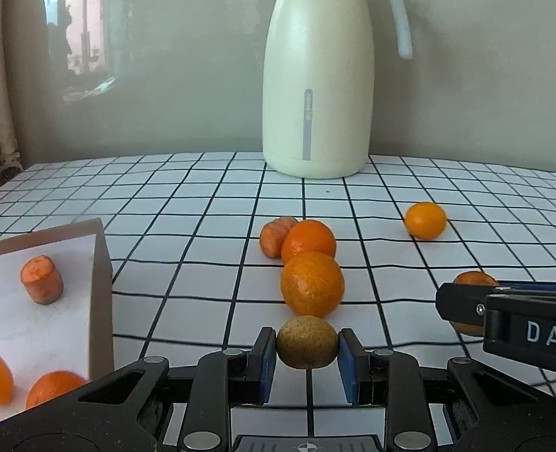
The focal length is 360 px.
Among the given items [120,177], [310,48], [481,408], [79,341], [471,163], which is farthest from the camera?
[471,163]

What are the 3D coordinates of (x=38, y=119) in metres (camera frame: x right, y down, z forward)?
(-0.435, -0.198, 0.523)

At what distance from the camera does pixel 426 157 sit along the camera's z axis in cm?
52.4

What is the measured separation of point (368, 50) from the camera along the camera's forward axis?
1.188 feet

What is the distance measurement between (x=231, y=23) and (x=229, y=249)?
0.355m

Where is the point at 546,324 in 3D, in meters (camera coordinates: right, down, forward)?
(0.073, 0.026, 0.075)

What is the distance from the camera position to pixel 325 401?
15.9cm

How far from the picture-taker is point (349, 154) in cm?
40.2

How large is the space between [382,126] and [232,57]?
0.244 meters

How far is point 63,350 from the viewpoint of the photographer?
18.0 cm

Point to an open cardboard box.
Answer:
(100, 299)

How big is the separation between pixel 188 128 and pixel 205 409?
20.10 inches

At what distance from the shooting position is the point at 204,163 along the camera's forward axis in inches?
18.35

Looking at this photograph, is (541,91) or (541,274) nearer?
(541,274)

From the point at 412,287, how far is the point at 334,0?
296mm

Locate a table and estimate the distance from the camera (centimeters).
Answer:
(548, 226), 31.5 centimeters

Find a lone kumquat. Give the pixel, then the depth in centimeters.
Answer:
(426, 220), 27.9 centimeters

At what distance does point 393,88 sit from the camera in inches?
18.94

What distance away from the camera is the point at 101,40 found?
1.524ft

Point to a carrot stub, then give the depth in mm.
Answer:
(275,236), 261 mm

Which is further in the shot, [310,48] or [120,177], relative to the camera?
[120,177]
